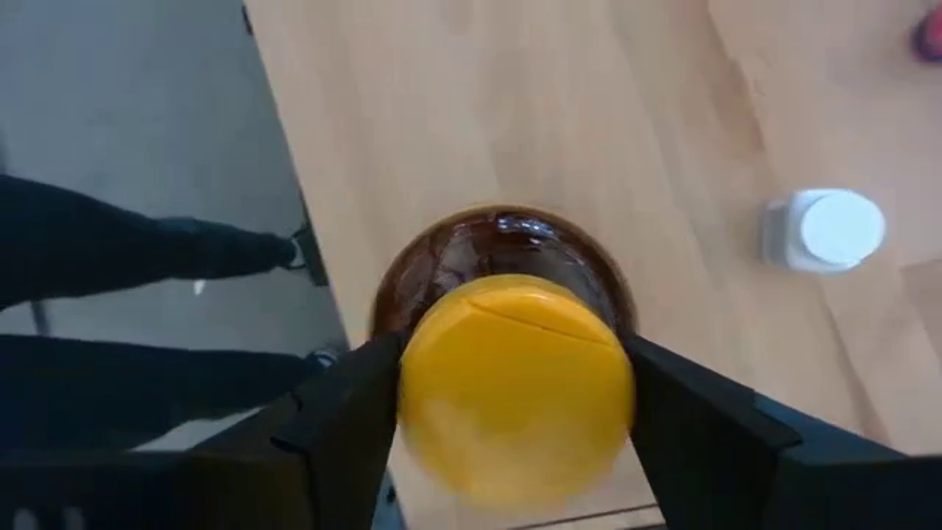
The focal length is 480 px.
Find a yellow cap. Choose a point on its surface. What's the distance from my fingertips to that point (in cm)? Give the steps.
Where the fingertips would meet: pixel (514, 350), depth ≈ 10.9 cm
Yellow cap: pixel (518, 383), depth ≈ 8.6 cm
Forward = object depth − fingertip depth = 8.6 − 10.9 = -2.3 cm
Right of the fingertips ≈ -0.2 cm
Down from the fingertips ≈ 0.2 cm
Straight-line distance = √(forward² + right² + down²) = √((-2.3)² + (-0.2)² + 0.2²) = 2.3 cm
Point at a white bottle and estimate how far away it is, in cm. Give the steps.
Location: (826, 223)
Edge pixels: (823, 189), (823, 273)
Apparent size = 273 − 189 = 84 px
True size ≈ 4.9 cm
Depth = focal length × true size ÷ apparent size = 480 × 4.9 ÷ 84 = 28.0 cm
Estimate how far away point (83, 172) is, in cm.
168.5
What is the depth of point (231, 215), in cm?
150.2
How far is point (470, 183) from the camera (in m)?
0.254
